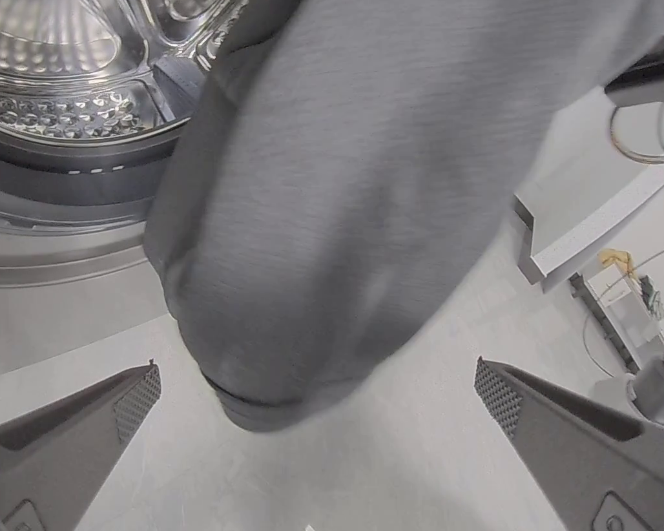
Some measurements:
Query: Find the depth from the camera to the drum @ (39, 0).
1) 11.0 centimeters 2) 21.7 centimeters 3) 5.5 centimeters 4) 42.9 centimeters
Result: 2) 21.7 centimeters
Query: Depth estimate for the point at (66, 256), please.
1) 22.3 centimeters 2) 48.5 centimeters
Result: 1) 22.3 centimeters
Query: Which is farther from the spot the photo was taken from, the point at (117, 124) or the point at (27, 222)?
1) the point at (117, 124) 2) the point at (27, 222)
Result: 1) the point at (117, 124)
